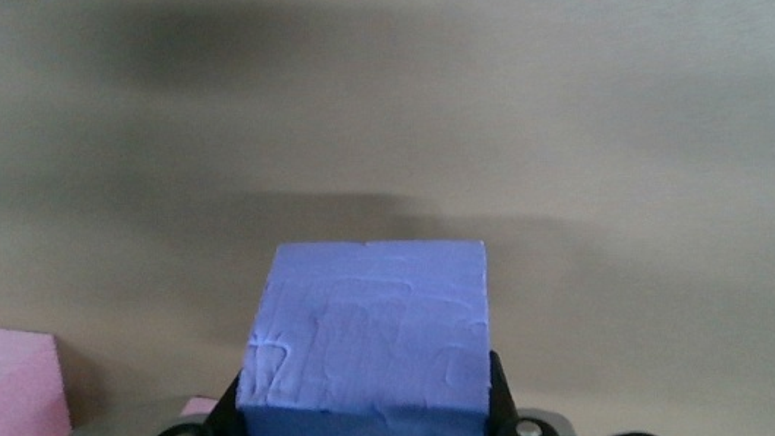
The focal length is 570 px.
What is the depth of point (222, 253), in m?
0.242
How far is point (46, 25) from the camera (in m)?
0.218
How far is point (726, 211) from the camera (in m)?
0.209
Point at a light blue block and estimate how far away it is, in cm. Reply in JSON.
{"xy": [364, 400], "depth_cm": 12.8}
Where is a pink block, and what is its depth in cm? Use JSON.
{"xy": [3, 404], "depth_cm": 23.7}
